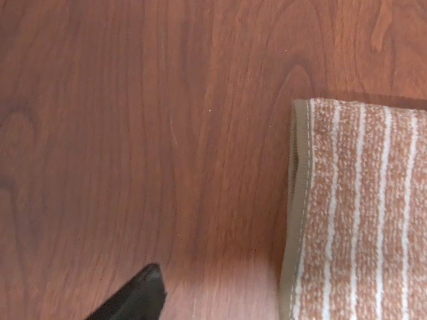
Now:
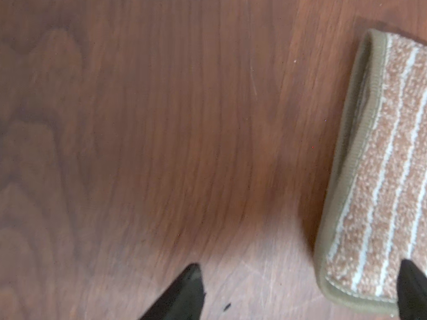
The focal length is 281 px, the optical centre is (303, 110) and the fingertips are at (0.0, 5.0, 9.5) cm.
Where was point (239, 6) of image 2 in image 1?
[158, 72]
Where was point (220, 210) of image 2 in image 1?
[149, 251]
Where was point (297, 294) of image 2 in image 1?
out of view
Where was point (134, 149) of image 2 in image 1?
[73, 203]
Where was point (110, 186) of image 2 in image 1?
[54, 237]
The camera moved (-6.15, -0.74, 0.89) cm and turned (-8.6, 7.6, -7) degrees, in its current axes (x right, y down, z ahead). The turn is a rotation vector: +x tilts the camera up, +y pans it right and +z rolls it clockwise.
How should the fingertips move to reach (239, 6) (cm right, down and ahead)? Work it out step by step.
Match in image 1: (158, 72)
Lens distortion: small
Without the rotation = (158, 72) rotated by (8.6, -7.6, 7) degrees = (109, 0)
Shift in x = 109 - 239 = -130 px
Pixels from centre = 109 - 303 = -194 px
Depth = (focal length · move right - pixels from centre · move ahead) / shift = (281 · (-6.15) - (-194) · 0.89) / (-130) = (-1728.15 - (-172.66)) / (-130) = -1555.49 / (-130) = 12.0 cm
Right of the camera ≈ -2.7 cm
Down from the camera ≈ -4.2 cm
Offset = (right, down, depth) - fingertips = (-2.7, -4.2, 12.0) - (0.0, 5.0, 9.5) = (-2.7, -9.2, 2.5) cm
Between the fingers? no
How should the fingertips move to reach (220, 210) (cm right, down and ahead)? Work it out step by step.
Match in image 1: (149, 251)
Lens distortion: small
Without the rotation = (149, 251) rotated by (8.6, -7.6, 7) degrees = (93, 189)
Shift in x = 93 - 220 = -127 px
Pixels from centre = 93 - 303 = -210 px
Depth = (focal length · move right - pixels from centre · move ahead) / shift = (281 · (-6.15) - (-210) · 0.89) / (-127) = (-1728.15 - (-186.9)) / (-127) = -1541.25 / (-127) = 12.1 cm
Right of the camera ≈ -3.6 cm
Down from the camera ≈ 4.1 cm
Offset = (right, down, depth) - fingertips = (-3.6, 4.1, 12.1) - (0.0, 5.0, 9.5) = (-3.6, -0.9, 2.6) cm
Between the fingers? no
